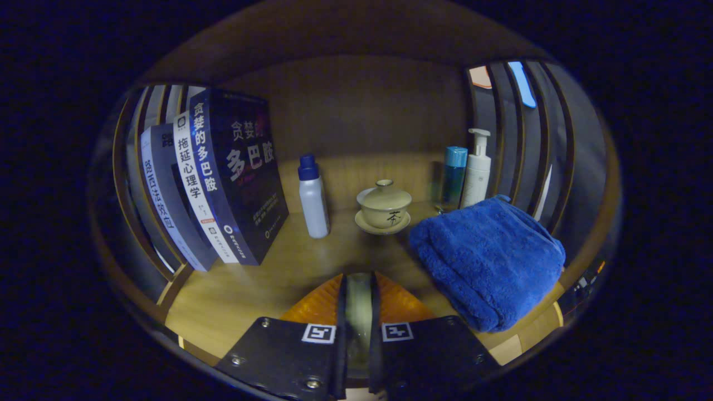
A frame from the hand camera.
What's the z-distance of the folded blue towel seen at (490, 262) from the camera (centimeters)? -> 12.6
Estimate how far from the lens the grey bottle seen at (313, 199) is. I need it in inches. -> 9.4
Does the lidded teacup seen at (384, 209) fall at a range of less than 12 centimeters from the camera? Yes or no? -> No
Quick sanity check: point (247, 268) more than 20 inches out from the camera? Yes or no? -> No
